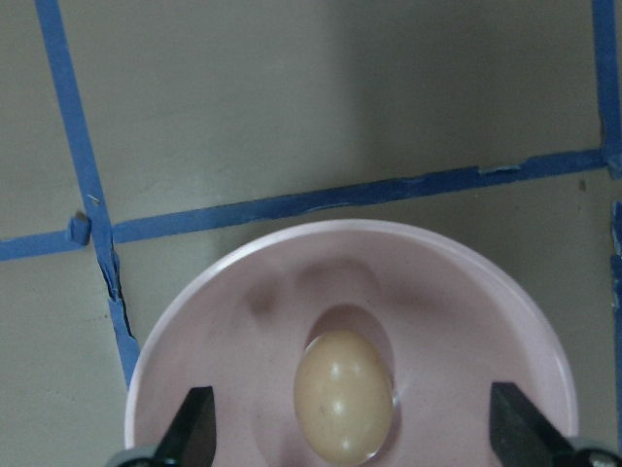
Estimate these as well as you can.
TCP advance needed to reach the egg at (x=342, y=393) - 0.8 in
